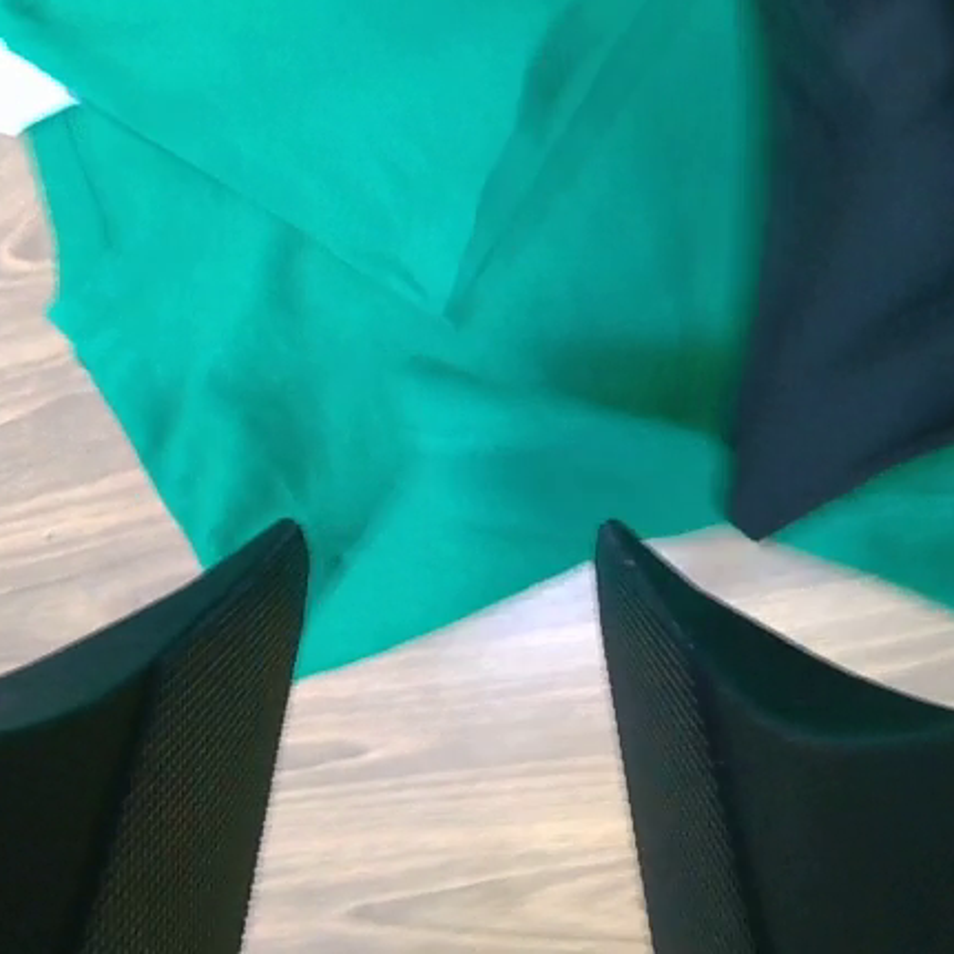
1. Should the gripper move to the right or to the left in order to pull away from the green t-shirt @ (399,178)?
Right
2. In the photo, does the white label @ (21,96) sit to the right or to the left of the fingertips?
Left
